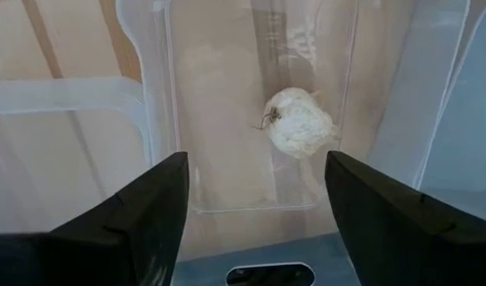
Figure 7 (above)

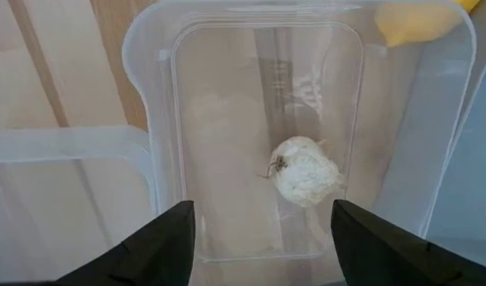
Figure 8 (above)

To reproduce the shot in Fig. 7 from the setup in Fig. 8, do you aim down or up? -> down
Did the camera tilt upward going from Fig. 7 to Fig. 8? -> yes
